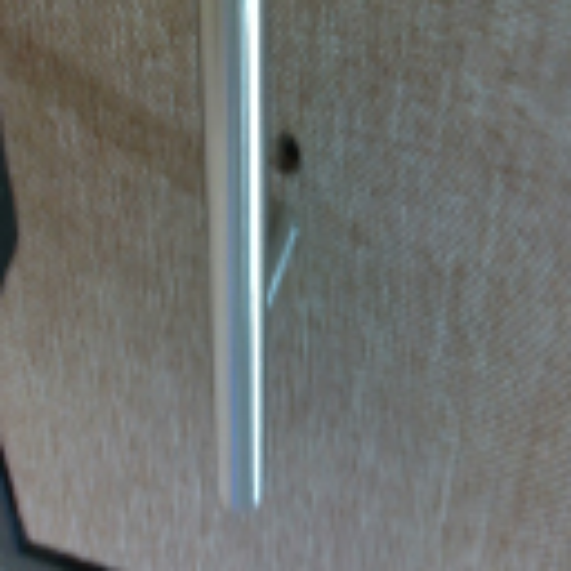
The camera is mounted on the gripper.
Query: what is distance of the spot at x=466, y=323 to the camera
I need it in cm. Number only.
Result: 12.9
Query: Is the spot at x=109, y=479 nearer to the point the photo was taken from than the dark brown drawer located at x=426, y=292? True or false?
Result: False
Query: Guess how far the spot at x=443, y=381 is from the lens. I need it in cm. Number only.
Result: 13.7
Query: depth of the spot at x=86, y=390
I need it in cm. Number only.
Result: 16.5
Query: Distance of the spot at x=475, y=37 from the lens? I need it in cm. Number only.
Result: 10.5
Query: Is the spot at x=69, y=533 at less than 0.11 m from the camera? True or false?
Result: False
